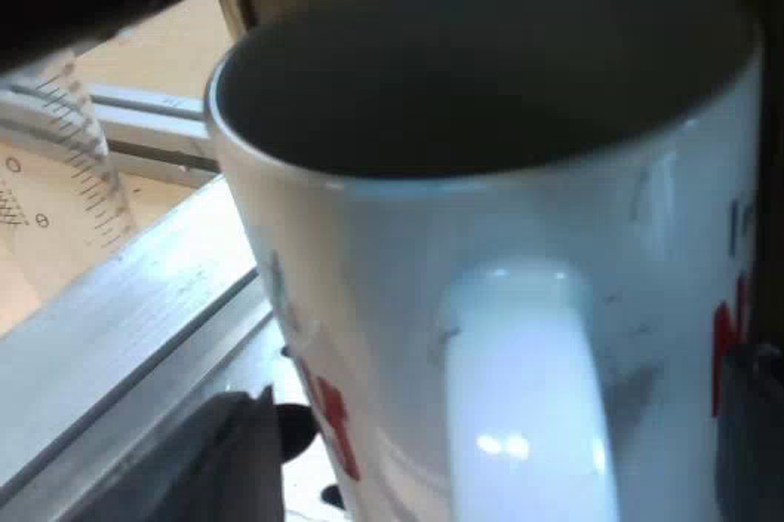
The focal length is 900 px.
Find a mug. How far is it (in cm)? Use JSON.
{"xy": [452, 246], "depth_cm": 10.6}
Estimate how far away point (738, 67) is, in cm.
11.9
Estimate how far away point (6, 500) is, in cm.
20.7
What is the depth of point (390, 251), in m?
0.108
